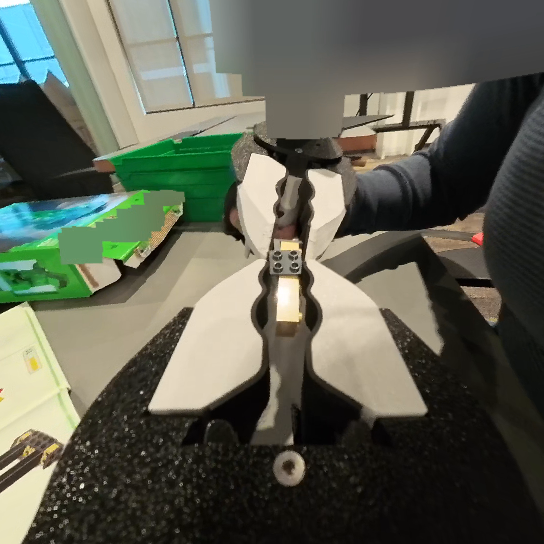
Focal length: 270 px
1. Which of the spot at <119, 75> and the spot at <534, 363> is at the greater distance from the camera?
the spot at <119, 75>
2. From this vantage point, how far off is the spot at <38, 448> in inches? A rough figure will do.
8 inches
3. The spot at <154, 494> vs the spot at <199, 255>: is the first one farther from the camera?
no
4. The spot at <121, 141>: less than 60 inches from camera?
no
5. Tell me the distance between the spot at <121, 141> and the spot at <38, 448>. I need it in inches. A rough figure will do.
174 inches
6. What depth does the camera see the spot at <98, 290> at in inches? A rough figure will do.
15 inches
